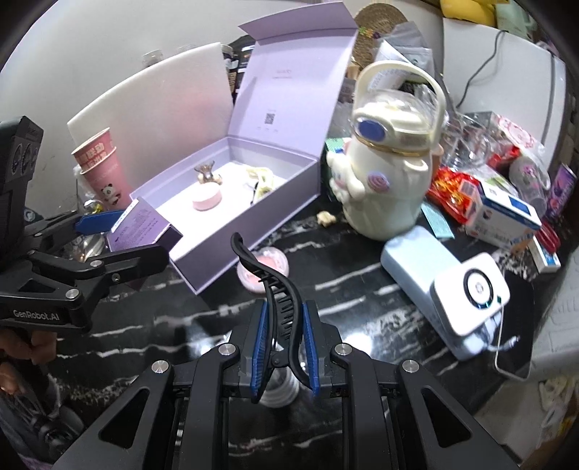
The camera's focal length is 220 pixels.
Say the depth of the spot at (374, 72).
6.3 inches
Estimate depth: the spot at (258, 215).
9.9 inches
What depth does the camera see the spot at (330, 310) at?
8.2 inches
